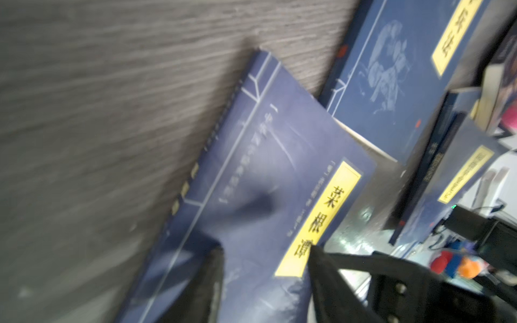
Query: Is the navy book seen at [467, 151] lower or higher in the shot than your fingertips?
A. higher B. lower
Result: A.
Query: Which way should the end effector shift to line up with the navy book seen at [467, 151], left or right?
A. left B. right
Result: B.
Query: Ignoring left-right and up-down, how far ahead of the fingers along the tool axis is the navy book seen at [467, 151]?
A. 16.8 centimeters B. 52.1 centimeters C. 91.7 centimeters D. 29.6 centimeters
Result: A.
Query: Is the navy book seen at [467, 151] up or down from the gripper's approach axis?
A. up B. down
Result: B.
